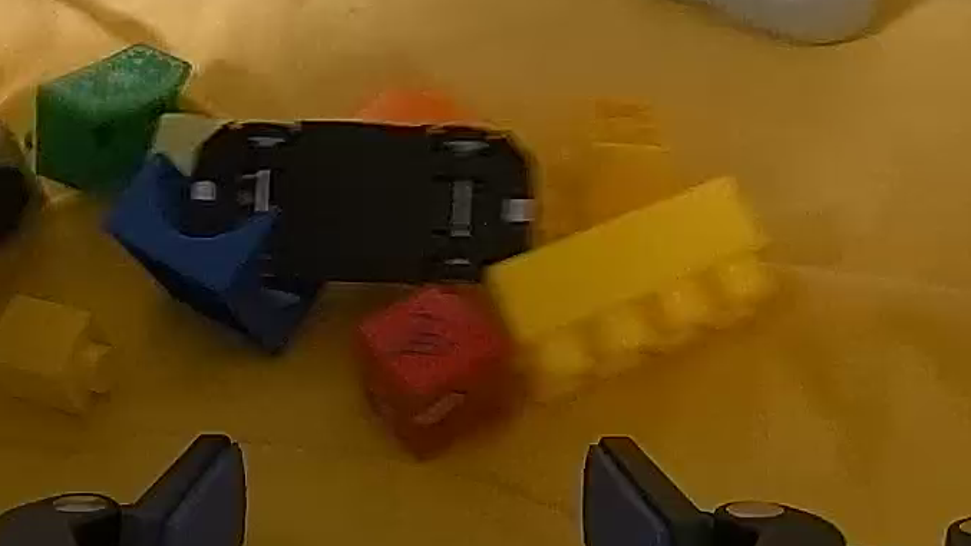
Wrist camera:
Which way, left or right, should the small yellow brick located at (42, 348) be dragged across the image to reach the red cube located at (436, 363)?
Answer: Right.
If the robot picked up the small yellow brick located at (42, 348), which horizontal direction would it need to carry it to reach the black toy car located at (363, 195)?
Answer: Right.
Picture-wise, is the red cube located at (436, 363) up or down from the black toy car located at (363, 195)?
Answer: Down.
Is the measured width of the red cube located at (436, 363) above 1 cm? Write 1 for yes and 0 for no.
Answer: 1
